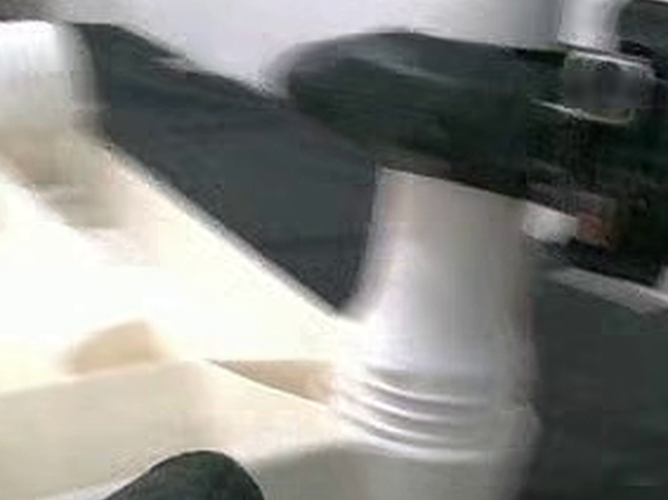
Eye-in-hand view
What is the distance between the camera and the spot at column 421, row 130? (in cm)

21.7

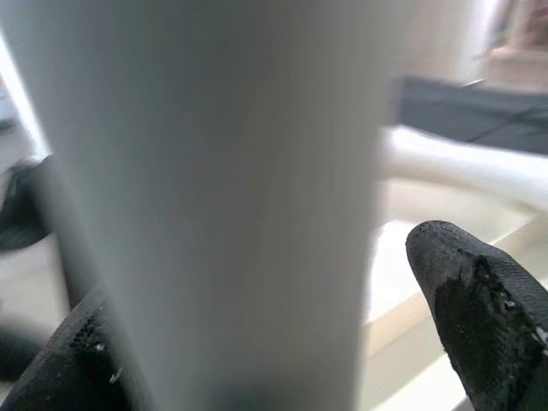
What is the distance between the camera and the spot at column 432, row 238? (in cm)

8.5

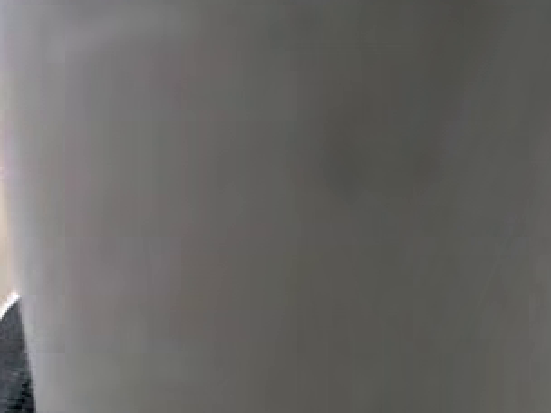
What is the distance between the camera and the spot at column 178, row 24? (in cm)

4.6

